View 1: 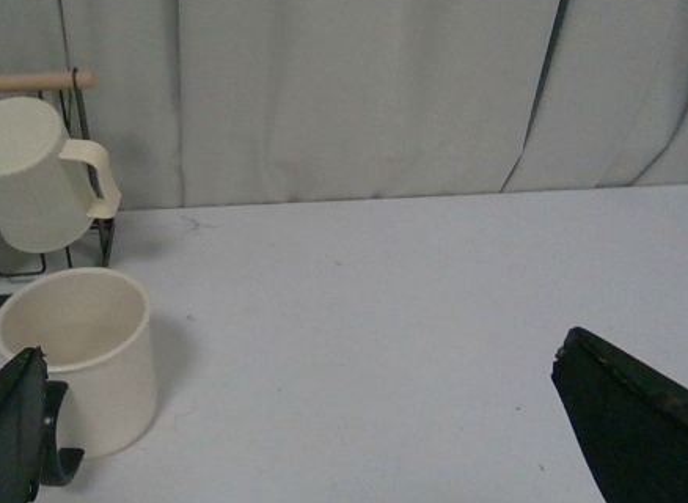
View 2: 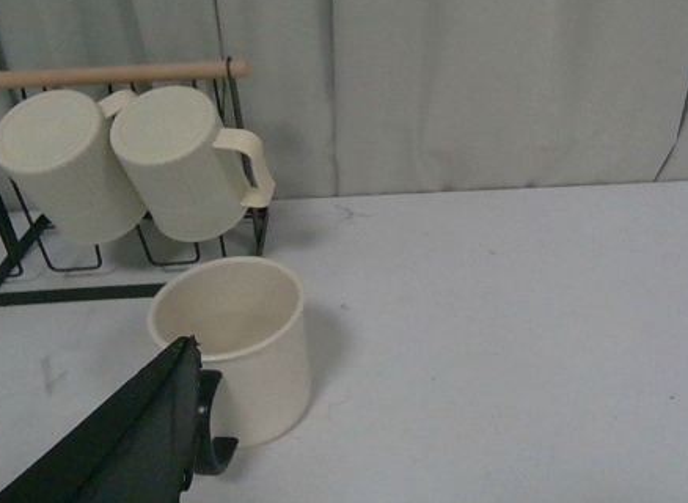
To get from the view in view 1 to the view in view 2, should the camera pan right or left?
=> left
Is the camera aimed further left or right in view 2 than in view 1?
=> left
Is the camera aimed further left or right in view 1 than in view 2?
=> right
